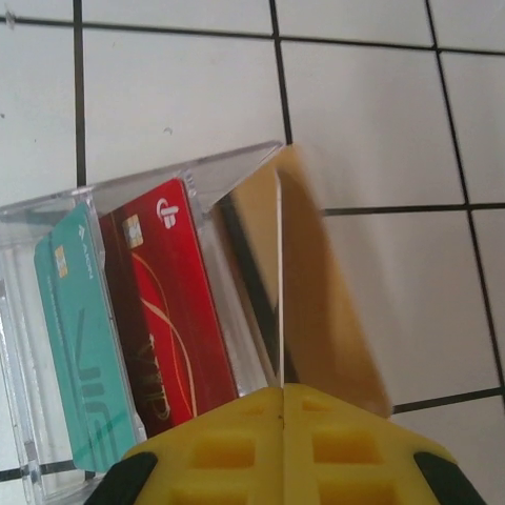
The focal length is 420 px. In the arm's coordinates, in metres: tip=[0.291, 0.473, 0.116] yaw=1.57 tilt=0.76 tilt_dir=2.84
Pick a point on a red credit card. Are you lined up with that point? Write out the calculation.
Red credit card: pixel (164, 305)
Spot straight below the gripper: (224, 389)
Gap right in the picture ≈ -0.027 m
Gap up in the picture ≈ 0.030 m
Picture right, in the arm's axes = (cos(yaw), sin(yaw)) = (cos(1.57), sin(1.57)) = (0.001, 1.000)
Picture up, in the arm's axes = (-sin(yaw), cos(yaw)) = (-1.000, 0.001)
Move = gap right * picture right + gap up * picture up = -0.027 * (0.001, 1.000) + 0.030 * (-1.000, 0.001) = (-0.030, -0.027) m
New position = tip + move = (0.291, 0.473) + (-0.030, -0.027) = (0.261, 0.446) m
Length of the move = sqrt((-0.030)^2 + (-0.027)^2) = 0.040 m
Lined up (within 0.02 m)? 0.040 >= 0.02, so no
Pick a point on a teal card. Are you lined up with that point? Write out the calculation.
Teal card: pixel (80, 337)
Spot straight below the gripper: (224, 389)
Gap right in the picture ≈ -0.055 m
Gap up in the picture ≈ 0.021 m
Picture right, in the arm's axes = (cos(yaw), sin(yaw)) = (cos(1.57), sin(1.57)) = (0.001, 1.000)
Picture up, in the arm's axes = (-sin(yaw), cos(yaw)) = (-1.000, 0.001)
Move = gap right * picture right + gap up * picture up = -0.055 * (0.001, 1.000) + 0.021 * (-1.000, 0.001) = (-0.021, -0.055) m
New position = tip + move = (0.291, 0.473) + (-0.021, -0.055) = (0.270, 0.418) m
Length of the move = sqrt((-0.021)^2 + (-0.055)^2) = 0.059 m
Lined up (within 0.02 m)? 0.059 >= 0.02, so no
